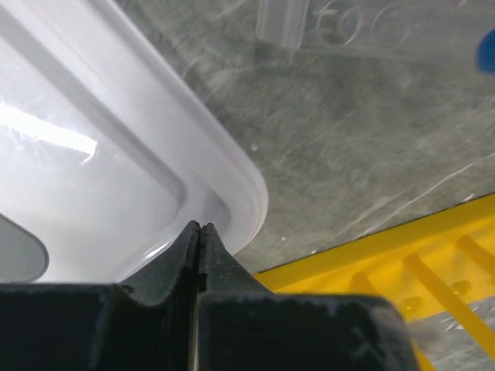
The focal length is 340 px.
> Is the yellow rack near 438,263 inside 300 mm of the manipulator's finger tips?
Yes.
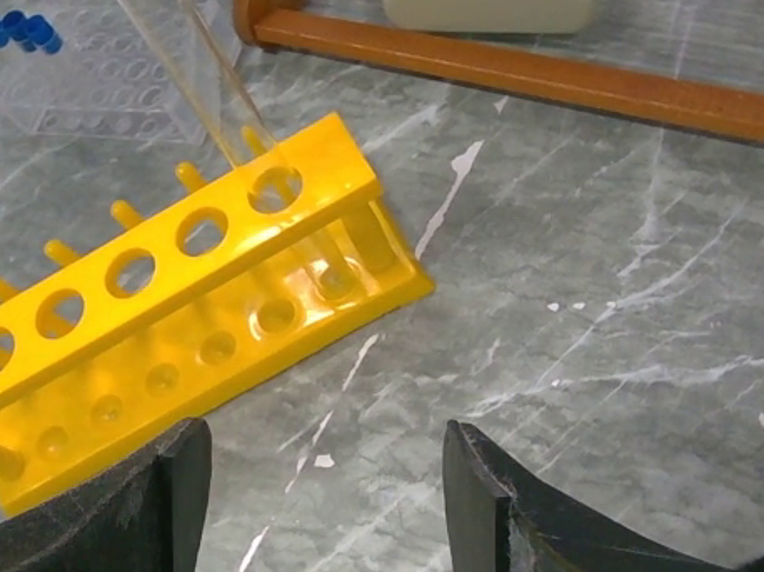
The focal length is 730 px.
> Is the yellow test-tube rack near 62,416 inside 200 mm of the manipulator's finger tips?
No.
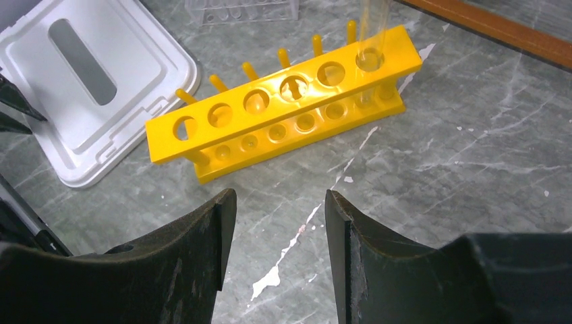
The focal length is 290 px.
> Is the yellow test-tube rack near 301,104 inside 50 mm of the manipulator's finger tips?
No.
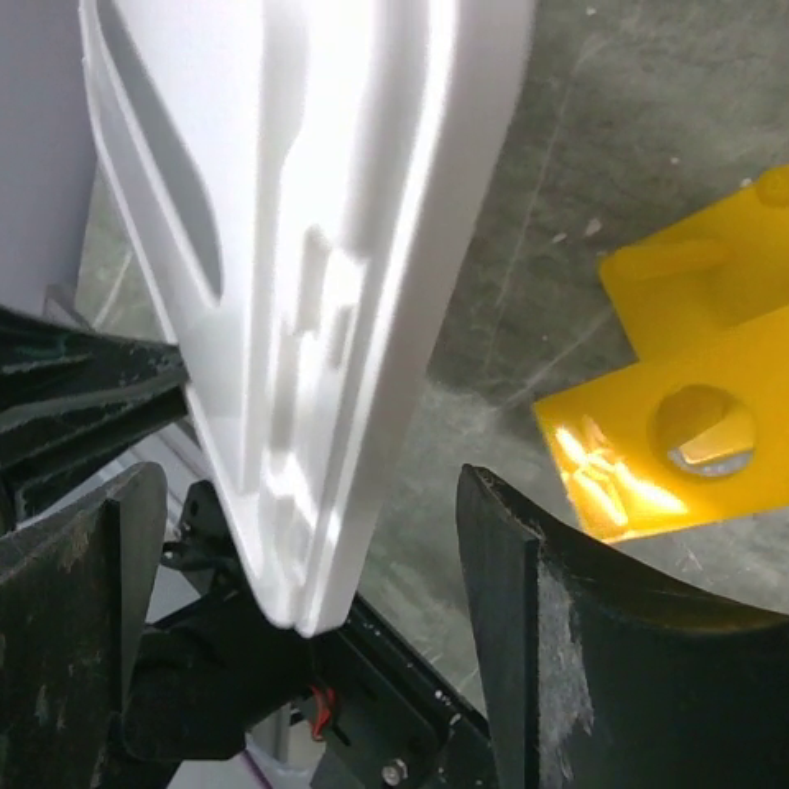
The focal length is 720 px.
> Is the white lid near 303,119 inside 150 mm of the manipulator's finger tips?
Yes.
